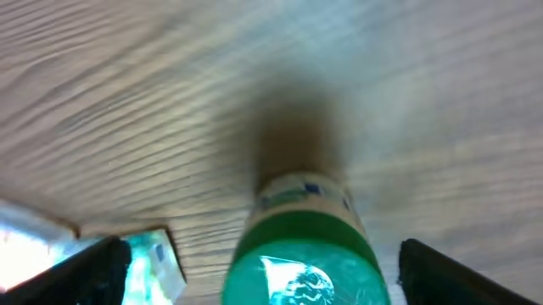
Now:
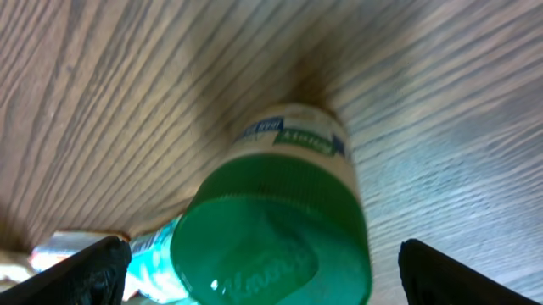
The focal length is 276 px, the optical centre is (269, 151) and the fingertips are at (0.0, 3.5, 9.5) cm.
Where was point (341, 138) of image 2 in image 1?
[347, 200]
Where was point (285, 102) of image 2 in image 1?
[304, 170]
